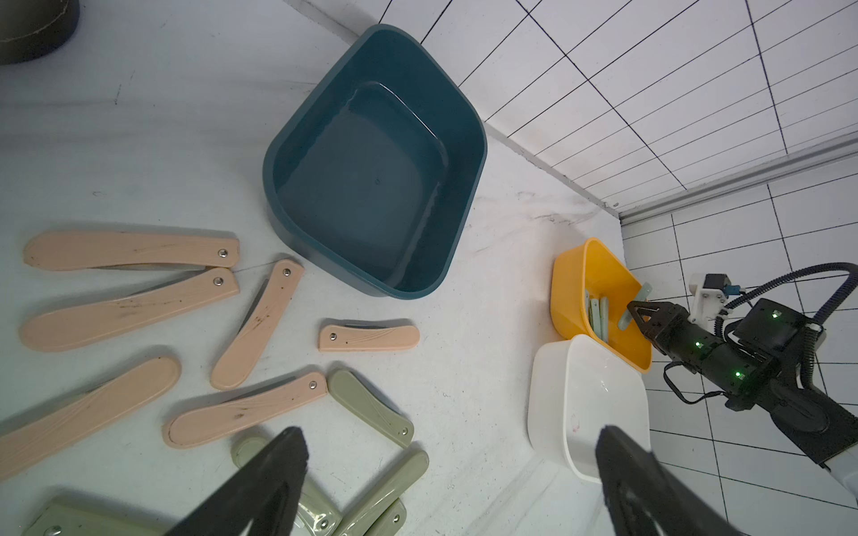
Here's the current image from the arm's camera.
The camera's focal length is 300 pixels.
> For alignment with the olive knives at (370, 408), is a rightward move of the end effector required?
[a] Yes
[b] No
[b]
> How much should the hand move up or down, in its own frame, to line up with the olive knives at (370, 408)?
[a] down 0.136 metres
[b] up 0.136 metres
[a]
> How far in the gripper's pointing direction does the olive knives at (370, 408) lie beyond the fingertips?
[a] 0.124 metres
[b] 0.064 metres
[a]
